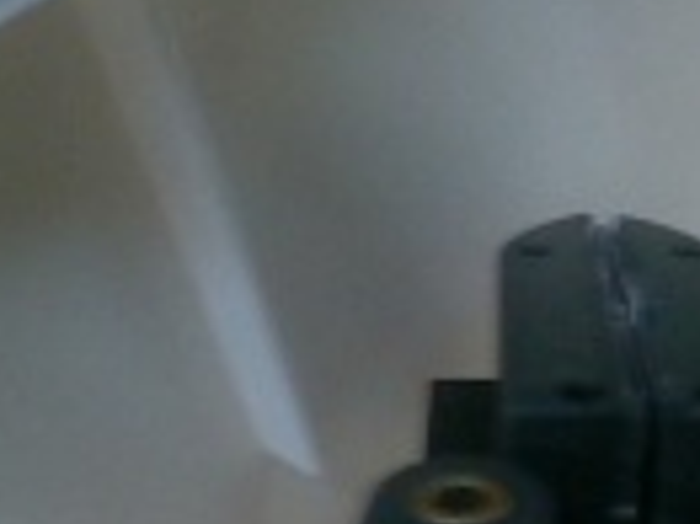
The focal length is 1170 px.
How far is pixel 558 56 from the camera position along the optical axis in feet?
0.31

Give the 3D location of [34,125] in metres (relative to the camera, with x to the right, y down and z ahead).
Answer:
(-0.017, -0.008, 0.068)

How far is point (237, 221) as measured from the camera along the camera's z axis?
7.8cm

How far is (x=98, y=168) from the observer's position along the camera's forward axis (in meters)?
0.07

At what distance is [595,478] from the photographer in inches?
3.04

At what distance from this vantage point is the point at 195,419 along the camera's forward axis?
0.286 ft

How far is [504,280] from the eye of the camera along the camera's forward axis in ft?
0.31

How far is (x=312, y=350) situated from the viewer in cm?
8.9

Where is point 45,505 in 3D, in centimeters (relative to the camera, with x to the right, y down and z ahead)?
(-2.0, 1.7, 8.2)

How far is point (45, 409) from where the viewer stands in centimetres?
7.8

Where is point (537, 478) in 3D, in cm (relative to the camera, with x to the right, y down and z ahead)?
(1.2, 1.4, 7.3)

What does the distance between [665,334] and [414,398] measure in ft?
0.09

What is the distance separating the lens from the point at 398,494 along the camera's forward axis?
2.84 inches
